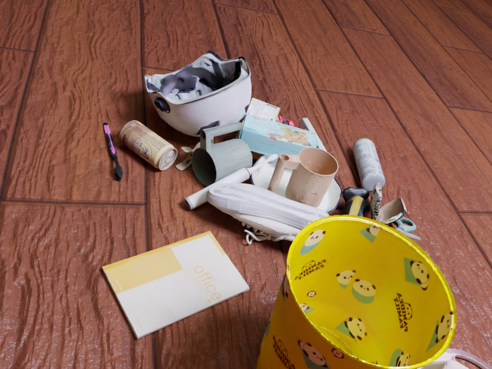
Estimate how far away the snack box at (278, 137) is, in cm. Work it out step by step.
Opposite edges: (242, 126), (317, 146)
Actual size ≈ 17.8 cm
Apparent size = sqrt((317 - 242)^2 + (146 - 126)^2) = 78 px
Focal length ≈ 470 px
Distance from the camera = focal length * actual size / apparent size = 470 * 17.8 / 78 = 107.3 cm
